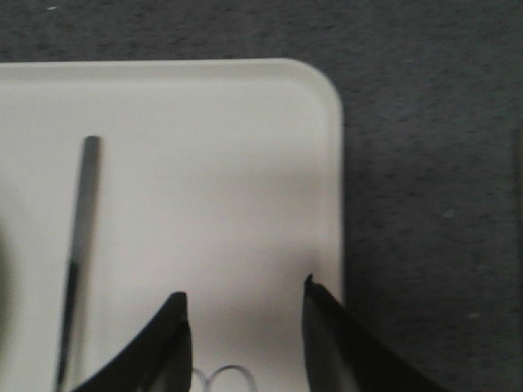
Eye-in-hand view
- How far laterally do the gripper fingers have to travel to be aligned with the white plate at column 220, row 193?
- 1.3 cm left
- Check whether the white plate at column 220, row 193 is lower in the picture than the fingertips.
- no
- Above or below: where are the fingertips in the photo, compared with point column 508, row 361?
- above
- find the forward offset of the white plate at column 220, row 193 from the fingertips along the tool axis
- 12.0 cm
